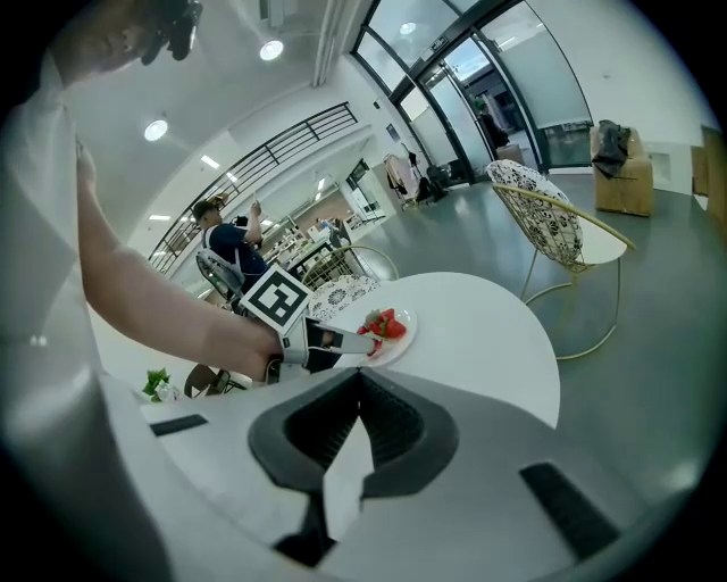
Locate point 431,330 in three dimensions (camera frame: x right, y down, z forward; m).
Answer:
(0.113, 0.072, 0.264)

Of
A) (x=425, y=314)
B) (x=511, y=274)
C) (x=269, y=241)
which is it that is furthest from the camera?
(x=269, y=241)

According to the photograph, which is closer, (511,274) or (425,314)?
(425,314)

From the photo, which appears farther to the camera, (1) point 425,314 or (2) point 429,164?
(2) point 429,164

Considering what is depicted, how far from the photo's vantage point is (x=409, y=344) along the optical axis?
265 mm

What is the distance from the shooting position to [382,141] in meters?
3.77

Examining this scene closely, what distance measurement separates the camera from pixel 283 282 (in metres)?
0.20

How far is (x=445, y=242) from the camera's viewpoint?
2.05 metres

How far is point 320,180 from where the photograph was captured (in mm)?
4782

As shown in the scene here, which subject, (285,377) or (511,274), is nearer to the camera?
(285,377)

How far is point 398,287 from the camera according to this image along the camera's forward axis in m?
0.42

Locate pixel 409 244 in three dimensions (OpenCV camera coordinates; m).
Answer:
(0.765, -0.656, 2.655)

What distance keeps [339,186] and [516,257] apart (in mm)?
5336

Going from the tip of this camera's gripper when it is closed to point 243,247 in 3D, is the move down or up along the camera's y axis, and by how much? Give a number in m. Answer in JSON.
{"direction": "up", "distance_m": 0.348}

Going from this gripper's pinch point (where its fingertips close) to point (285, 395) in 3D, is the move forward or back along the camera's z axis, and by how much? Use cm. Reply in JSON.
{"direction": "back", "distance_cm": 4.3}

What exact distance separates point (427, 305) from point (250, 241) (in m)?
1.35

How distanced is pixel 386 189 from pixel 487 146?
2824 millimetres

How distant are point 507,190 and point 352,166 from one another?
5788mm

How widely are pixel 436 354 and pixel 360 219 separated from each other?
573.1 centimetres

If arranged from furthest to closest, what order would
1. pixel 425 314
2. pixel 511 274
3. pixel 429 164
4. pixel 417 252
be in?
pixel 429 164, pixel 417 252, pixel 511 274, pixel 425 314

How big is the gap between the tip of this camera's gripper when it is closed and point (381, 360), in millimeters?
176

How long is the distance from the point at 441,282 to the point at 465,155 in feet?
12.83

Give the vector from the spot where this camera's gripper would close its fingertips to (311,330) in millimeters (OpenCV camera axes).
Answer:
(-57, 4, 106)

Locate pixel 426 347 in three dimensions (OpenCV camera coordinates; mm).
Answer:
(99, 94, 246)

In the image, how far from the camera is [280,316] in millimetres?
182

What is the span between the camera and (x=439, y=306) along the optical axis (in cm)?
29.4

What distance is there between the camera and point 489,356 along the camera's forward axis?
0.18m
